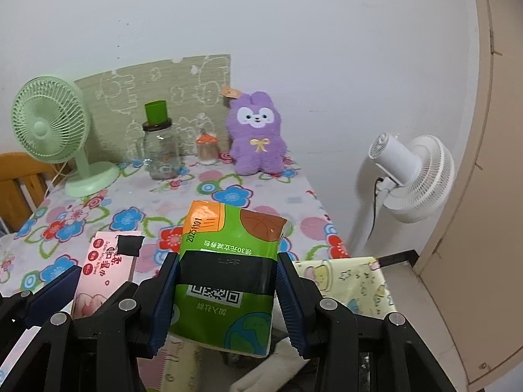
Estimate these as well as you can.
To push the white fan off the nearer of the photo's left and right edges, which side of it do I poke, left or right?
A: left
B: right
A
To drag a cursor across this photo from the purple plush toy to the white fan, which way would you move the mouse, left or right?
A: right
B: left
A
